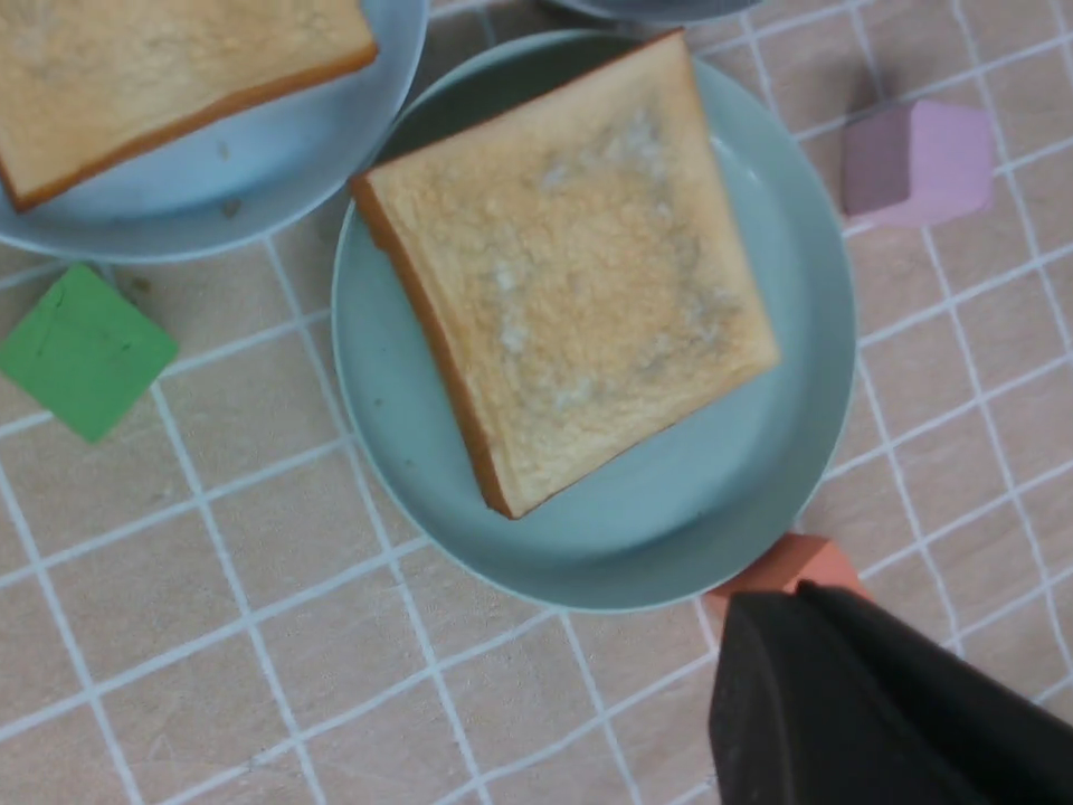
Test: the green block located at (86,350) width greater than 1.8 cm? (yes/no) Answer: yes
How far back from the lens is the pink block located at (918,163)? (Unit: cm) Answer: approximately 35.0 cm
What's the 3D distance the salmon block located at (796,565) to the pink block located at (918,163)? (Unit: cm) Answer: approximately 14.6 cm
